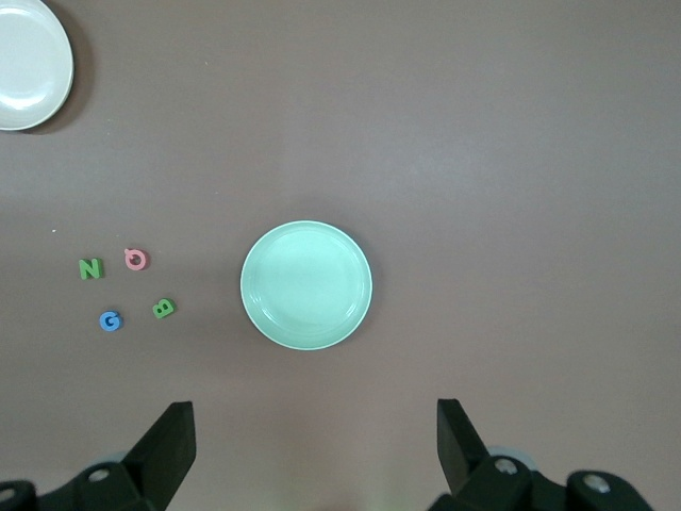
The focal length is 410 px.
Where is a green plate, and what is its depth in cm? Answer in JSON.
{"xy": [306, 285], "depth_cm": 64.2}
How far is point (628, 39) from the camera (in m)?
0.593
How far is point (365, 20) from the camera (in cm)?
59.8
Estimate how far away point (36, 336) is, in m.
0.665
